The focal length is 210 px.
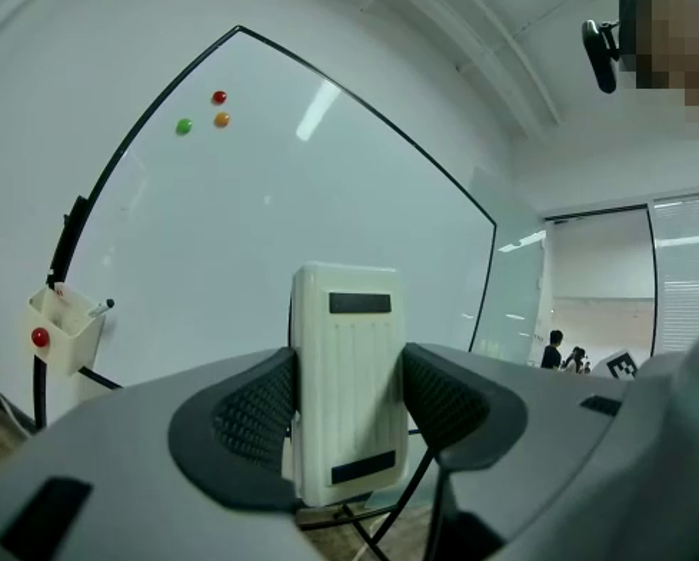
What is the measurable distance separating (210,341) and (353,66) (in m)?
1.407

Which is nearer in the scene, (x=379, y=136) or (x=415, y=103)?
(x=379, y=136)

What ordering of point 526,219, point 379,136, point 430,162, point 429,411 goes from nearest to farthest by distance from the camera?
1. point 429,411
2. point 379,136
3. point 430,162
4. point 526,219

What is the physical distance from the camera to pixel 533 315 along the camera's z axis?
1.349 meters

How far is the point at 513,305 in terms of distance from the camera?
1218 millimetres

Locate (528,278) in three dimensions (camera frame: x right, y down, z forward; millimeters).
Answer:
(1267, 23, 1299)

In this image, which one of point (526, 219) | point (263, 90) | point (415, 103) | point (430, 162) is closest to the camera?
point (263, 90)

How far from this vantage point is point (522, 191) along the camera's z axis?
1.612m

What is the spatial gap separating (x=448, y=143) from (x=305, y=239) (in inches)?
53.98

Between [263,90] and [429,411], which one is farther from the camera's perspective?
[263,90]

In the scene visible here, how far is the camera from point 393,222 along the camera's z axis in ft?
1.893

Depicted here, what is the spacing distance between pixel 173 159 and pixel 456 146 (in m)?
1.641

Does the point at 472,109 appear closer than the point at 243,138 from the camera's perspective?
No

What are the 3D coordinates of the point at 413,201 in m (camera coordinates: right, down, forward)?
(0.197, -0.236, 0.608)

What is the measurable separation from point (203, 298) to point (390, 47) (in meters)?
1.809

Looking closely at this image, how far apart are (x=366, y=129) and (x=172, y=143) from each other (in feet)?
1.599

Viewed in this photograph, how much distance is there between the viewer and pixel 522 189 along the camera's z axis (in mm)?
1615

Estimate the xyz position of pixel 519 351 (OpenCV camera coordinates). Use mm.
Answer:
(1161, 521, 1270)

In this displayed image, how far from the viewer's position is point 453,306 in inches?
28.57

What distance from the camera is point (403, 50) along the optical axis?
1016 millimetres

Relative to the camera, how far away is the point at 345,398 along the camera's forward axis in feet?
0.306

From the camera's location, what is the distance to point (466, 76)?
1.341 m

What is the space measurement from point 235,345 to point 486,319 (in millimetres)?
1206
